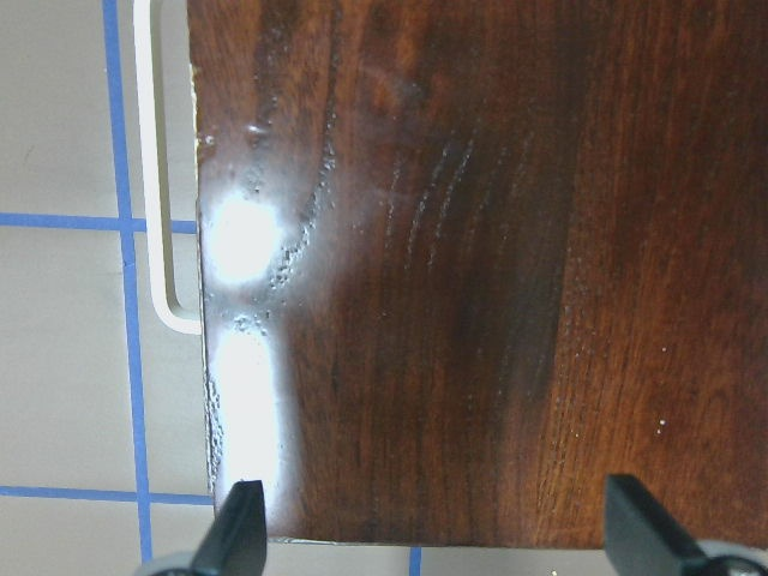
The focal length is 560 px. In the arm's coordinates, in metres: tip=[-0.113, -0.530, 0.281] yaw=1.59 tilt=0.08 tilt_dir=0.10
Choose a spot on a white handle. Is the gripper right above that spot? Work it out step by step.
White handle: pixel (180, 318)
Where the gripper would land: (416, 391)
Error right in the picture ≈ -0.115 m
Error up in the picture ≈ 0.022 m
Picture right, in the arm's axes = (cos(yaw), sin(yaw)) = (cos(1.59), sin(1.59)) = (-0.019, 1.000)
Picture up, in the arm's axes = (-sin(yaw), cos(yaw)) = (-1.000, -0.019)
Move = error right × picture right + error up × picture up = -0.115 × (-0.019, 1.000) + 0.022 × (-1.000, -0.019) = (-0.020, -0.115) m
Goal = tip + move = (-0.113, -0.530) + (-0.020, -0.115) = (-0.133, -0.645) m
Distance to move = √((-0.020)² + (-0.115)²) = 0.117 m
Lined up (within 0.02 m)? 0.117 ≥ 0.02, so no
